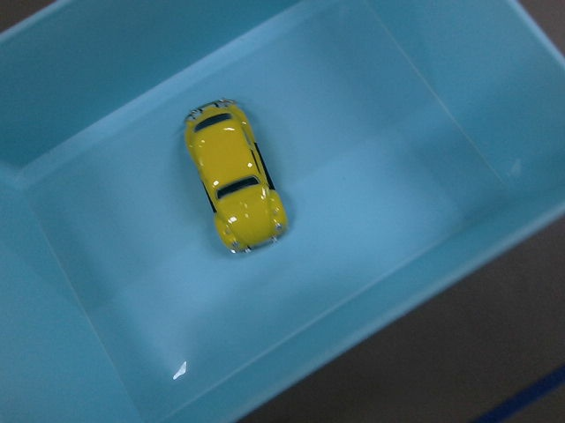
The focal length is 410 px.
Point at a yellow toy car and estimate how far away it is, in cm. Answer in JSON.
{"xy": [250, 215], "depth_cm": 27.0}
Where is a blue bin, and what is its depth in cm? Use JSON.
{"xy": [407, 116], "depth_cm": 31.0}
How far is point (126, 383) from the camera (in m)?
0.289
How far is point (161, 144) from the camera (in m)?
0.318
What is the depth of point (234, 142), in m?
0.276
